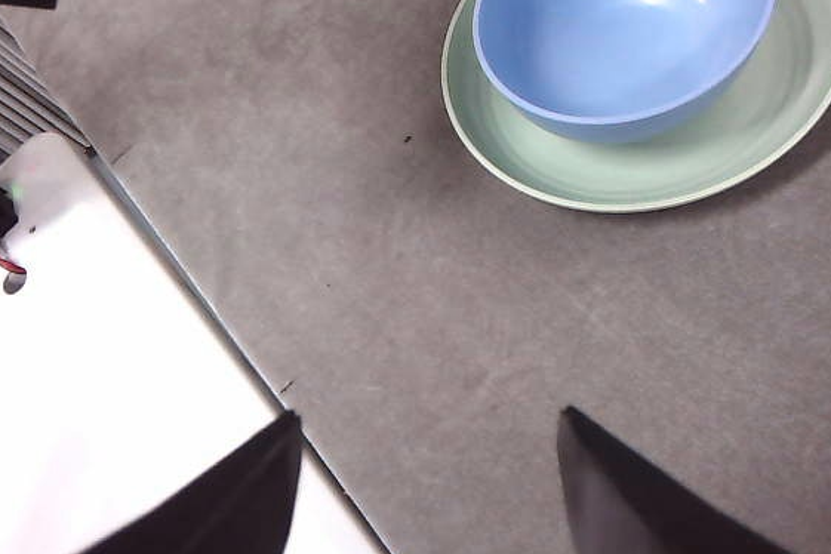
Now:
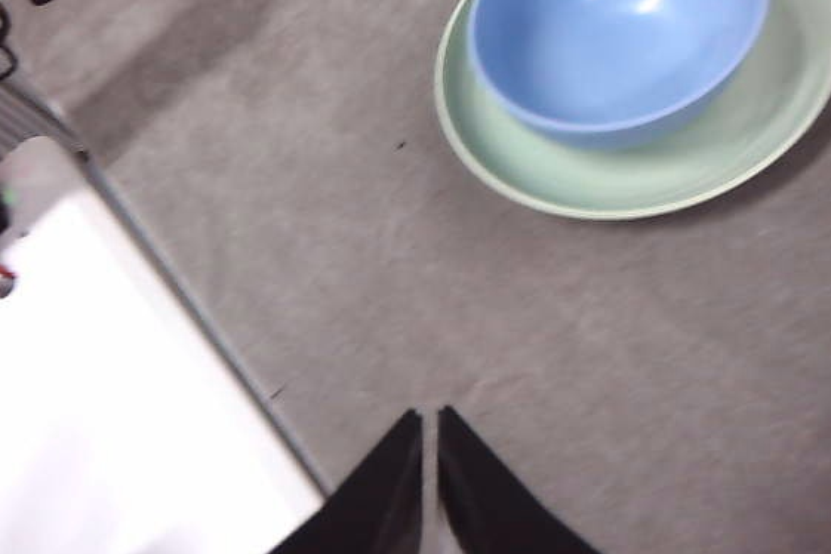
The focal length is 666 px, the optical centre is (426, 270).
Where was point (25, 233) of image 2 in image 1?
[35, 229]
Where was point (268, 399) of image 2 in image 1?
[278, 393]
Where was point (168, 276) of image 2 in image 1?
[175, 272]
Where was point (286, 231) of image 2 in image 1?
[294, 226]
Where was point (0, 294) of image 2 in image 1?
[8, 290]
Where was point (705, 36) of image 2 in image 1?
[715, 26]
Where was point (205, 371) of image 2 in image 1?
[214, 366]
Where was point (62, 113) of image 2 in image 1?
[68, 109]
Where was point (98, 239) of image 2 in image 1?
[105, 235]
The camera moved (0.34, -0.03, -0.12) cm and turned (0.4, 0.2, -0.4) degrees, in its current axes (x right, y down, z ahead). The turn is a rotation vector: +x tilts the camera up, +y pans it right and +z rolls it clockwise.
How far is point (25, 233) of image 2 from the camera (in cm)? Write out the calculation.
Same point in image 1: (35, 229)
Lens distortion: small
Corrected for the turn = (35, 229) rotated by (-0.4, -0.2, 0.4) degrees = (32, 231)
Parallax in x = 32 - 25 = 7 px, too small to triangulate
Depth: about 46.0 cm
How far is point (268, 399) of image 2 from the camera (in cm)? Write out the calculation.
Same point in image 1: (278, 393)
Lens distortion: small
Corrected for the turn = (278, 393) rotated by (-0.4, -0.2, 0.4) degrees = (274, 397)
Parallax in x = 274 - 268 = 6 px, too small to triangulate
Depth: about 35.8 cm
